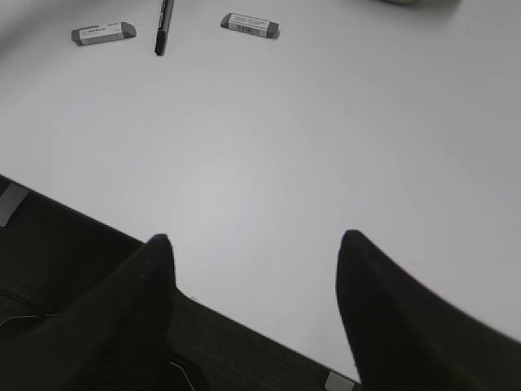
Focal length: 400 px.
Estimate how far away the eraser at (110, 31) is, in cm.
41.3
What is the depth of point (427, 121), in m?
0.401
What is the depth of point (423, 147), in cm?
38.8
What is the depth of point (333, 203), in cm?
36.1
